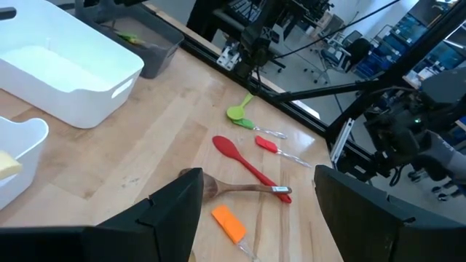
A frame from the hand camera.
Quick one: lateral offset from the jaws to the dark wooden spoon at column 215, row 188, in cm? 4 cm to the left
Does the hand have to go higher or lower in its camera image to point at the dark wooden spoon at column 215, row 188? Down
